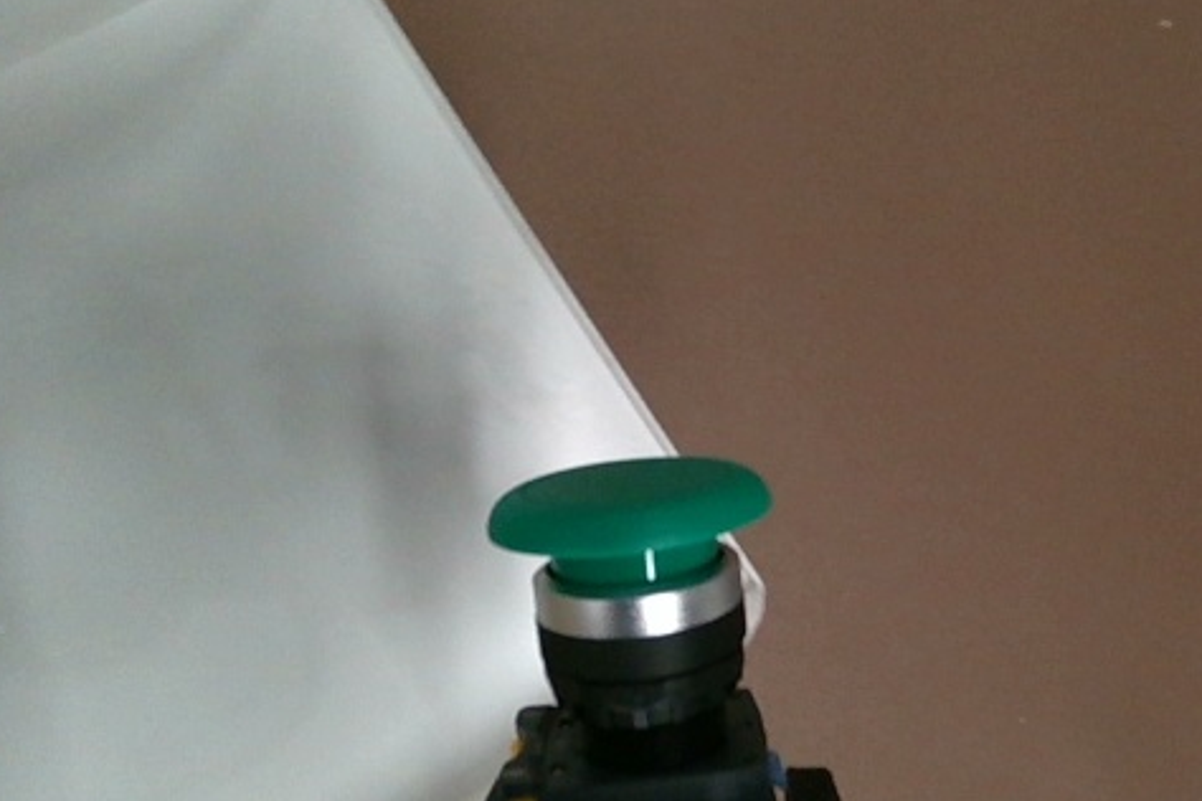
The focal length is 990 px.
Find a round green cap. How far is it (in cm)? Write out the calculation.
Position in the image: (630, 513)
Edges: (490, 523), (749, 523)
Size in the image = 749 − 490 = 259 px
Physical size ≈ 3.6 cm
Depth = focal length × physical size ÷ size in the image = 990 × 3.6 ÷ 259 = 13.8 cm
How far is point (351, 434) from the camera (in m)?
0.305
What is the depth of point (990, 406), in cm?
43.3
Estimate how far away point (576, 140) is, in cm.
38.1
